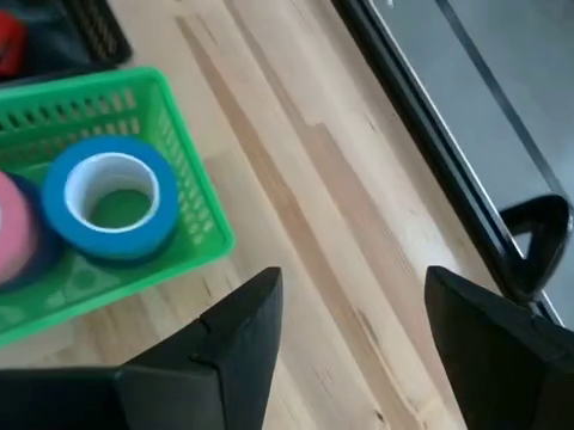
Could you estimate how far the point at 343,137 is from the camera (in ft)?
1.002

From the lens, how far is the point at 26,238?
188 mm

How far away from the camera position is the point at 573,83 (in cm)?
170.9

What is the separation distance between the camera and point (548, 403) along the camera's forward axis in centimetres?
5.5

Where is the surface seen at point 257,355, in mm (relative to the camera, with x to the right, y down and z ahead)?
(-6, 29, 80)

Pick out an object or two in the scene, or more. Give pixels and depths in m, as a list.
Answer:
- blue tape roll (113, 196): 0.243 m

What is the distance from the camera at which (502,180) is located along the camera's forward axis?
1.425 metres

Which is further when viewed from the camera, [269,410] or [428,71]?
[428,71]

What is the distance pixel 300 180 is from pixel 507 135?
5.047 feet

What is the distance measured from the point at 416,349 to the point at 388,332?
0.083ft

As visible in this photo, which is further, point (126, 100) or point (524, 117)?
point (524, 117)

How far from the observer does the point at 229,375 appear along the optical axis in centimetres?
6.4

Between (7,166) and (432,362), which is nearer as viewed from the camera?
(7,166)

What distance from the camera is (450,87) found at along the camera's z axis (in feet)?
4.915

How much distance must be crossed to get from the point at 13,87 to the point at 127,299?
0.401ft

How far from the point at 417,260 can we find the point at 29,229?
0.799 ft

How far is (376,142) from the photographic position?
0.313 meters

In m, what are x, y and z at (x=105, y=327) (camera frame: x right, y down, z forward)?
(-0.101, 0.064, 0.226)
